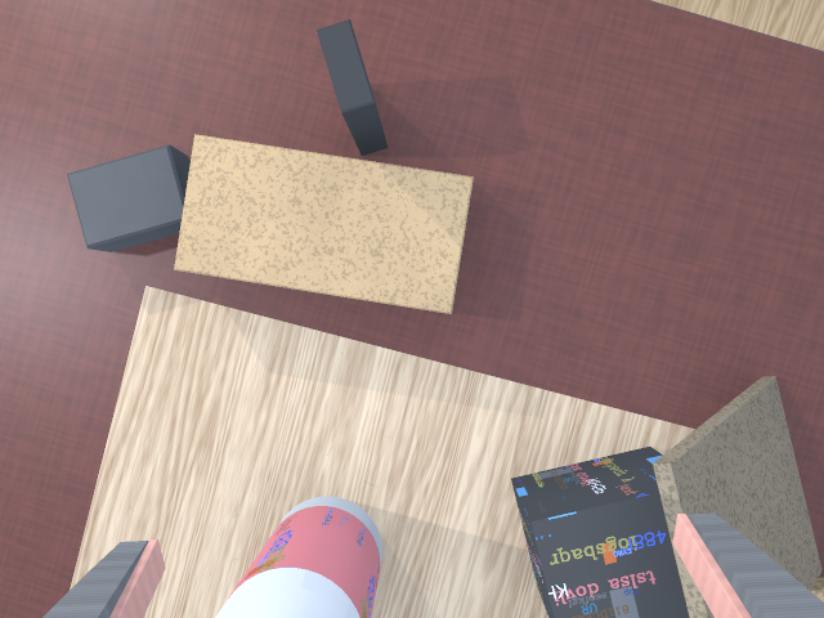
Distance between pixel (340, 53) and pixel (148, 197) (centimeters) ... 11.9
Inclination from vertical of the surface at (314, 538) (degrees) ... 0
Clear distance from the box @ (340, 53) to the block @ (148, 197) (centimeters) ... 8.5
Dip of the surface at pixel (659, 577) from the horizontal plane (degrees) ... 0
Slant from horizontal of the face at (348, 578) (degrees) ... 90
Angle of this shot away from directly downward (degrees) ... 2
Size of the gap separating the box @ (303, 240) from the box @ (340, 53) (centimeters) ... 0.9
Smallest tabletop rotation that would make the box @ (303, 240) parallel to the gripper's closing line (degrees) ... 12
